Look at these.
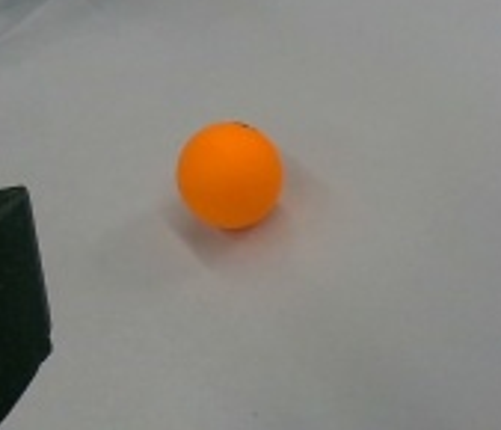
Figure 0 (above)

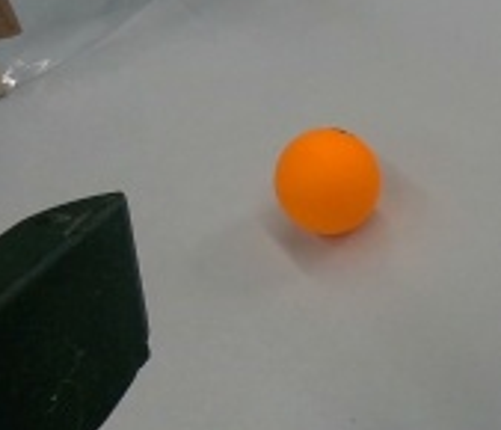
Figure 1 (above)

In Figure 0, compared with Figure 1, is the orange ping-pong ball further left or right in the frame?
left
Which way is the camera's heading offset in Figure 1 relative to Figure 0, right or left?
left
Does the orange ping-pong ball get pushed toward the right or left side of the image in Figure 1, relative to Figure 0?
right
